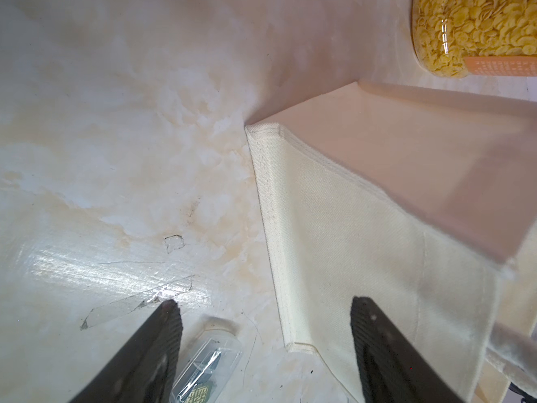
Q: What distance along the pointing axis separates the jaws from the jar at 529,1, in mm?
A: 169mm
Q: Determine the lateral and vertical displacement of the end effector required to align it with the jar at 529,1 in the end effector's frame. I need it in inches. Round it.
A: right 8in and up 4in
